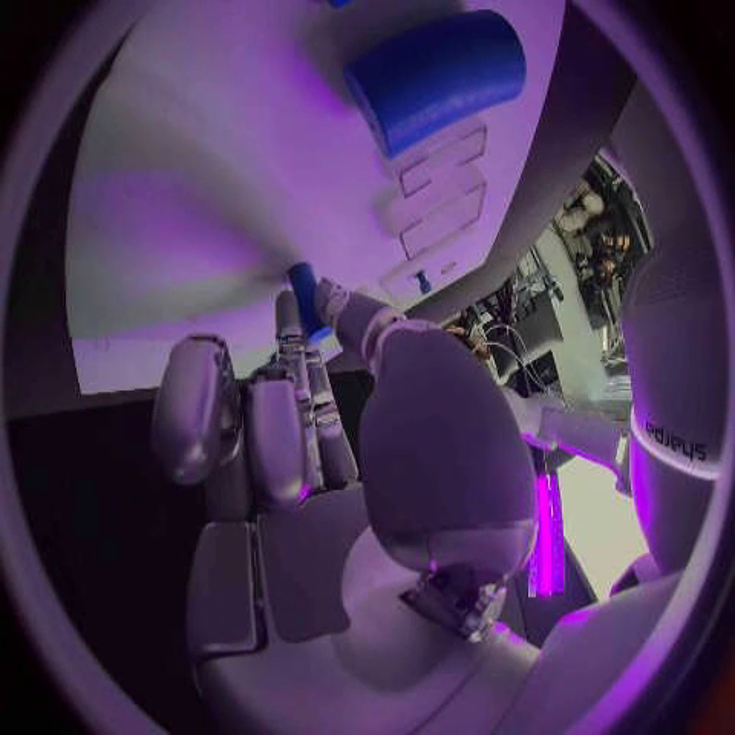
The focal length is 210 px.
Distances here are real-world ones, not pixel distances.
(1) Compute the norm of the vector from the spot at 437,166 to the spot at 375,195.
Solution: around 1.5 inches
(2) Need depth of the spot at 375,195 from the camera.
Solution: around 4.3 inches
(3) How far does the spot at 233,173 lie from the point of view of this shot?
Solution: around 2.4 inches
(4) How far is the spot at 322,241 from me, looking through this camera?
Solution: around 4.9 inches
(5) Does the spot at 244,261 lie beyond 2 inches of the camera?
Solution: yes
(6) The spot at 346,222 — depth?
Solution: around 4.7 inches
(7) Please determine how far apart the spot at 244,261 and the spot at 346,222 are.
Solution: around 2.6 inches
